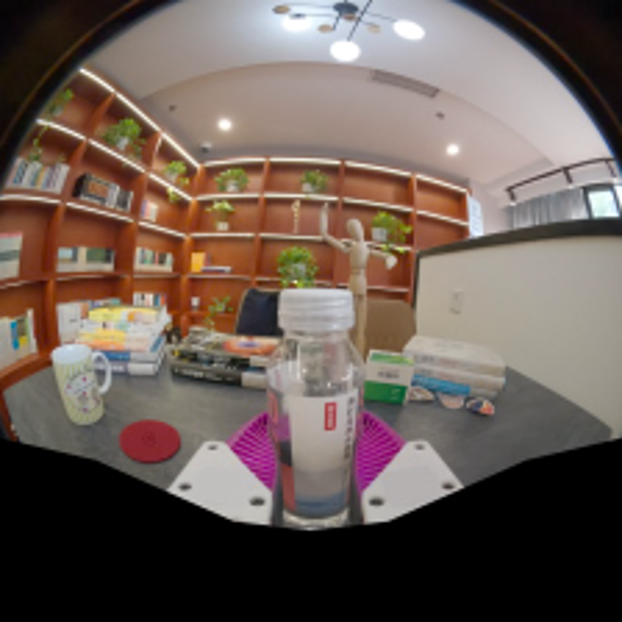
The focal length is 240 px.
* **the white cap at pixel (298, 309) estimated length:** 3.2 cm
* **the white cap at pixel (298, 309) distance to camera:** 10.3 cm
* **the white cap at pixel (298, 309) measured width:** 1.6 cm
